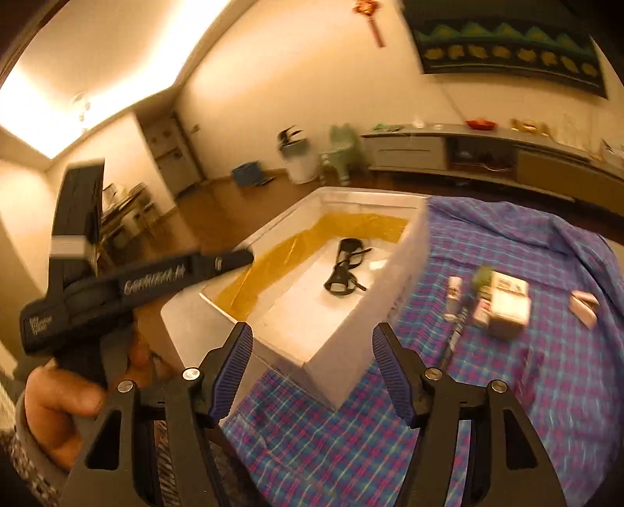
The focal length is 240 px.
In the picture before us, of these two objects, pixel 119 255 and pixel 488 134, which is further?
pixel 119 255

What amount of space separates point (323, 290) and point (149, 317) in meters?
1.601

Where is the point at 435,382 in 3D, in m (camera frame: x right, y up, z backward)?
(0.042, -0.040, -0.066)

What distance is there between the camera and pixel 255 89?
89.40 inches

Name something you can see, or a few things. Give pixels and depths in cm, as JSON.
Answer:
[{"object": "inner walls", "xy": [273, 261], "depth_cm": 42.1}, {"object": "plaid cloth", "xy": [350, 449], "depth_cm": 20.0}]

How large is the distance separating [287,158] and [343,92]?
0.890 meters

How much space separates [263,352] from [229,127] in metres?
3.789

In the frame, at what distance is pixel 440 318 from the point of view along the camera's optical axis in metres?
0.293

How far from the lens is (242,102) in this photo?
2.559 meters

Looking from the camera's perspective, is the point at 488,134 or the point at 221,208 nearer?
the point at 488,134

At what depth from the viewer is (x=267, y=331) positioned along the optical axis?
0.383m

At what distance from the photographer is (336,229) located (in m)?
0.499

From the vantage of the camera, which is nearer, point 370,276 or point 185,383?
point 185,383

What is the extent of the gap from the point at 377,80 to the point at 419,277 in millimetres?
1843

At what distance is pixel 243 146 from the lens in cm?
318.4

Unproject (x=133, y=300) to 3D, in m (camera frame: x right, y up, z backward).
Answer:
(-0.081, -0.017, -0.086)

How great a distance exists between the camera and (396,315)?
0.303m

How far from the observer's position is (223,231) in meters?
2.144
